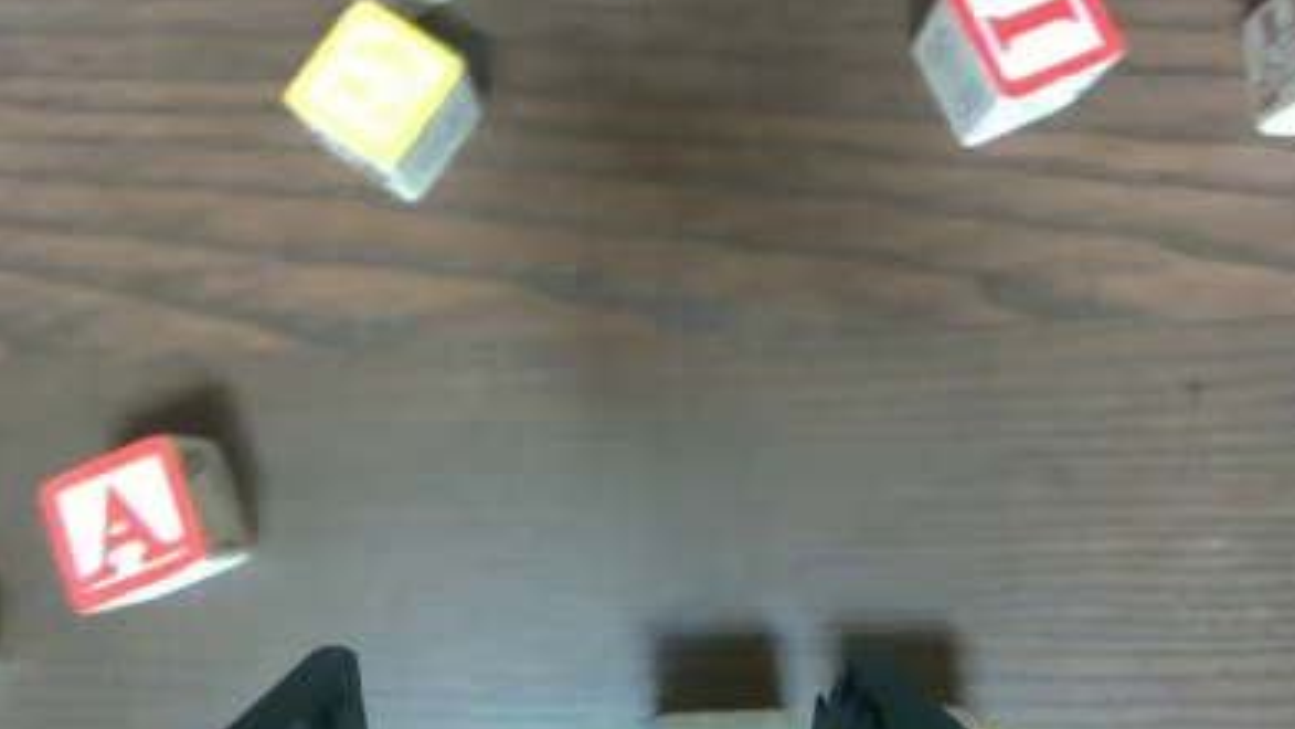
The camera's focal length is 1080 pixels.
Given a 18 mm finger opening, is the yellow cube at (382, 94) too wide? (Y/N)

Y

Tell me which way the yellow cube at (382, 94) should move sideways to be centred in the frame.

Right

